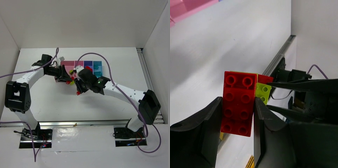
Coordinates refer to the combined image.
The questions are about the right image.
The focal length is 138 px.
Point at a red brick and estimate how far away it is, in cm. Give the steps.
Pixel: (238, 105)
Endpoints: (235, 134), (241, 72)
Size in pixels = sqrt((241 - 235)**2 + (134 - 72)**2) = 62 px
True size ~ 6.2 cm
Depth = focal length * true size / size in pixels = 138 * 6.2 / 62 = 13.8 cm
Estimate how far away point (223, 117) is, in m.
0.138
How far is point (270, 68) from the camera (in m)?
0.568
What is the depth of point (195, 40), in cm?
25.3
